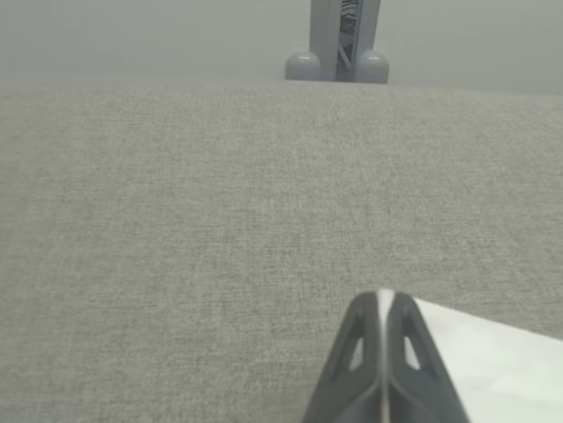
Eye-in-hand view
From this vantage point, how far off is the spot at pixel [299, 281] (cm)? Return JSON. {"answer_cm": 16.6}
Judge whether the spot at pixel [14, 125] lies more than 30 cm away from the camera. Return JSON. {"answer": false}
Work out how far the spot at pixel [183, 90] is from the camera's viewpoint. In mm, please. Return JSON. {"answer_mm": 269}
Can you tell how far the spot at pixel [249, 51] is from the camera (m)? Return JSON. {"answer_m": 0.566}
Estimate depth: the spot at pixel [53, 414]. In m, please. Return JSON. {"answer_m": 0.135}
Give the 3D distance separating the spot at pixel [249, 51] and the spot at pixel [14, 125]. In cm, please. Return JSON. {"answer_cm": 36.2}
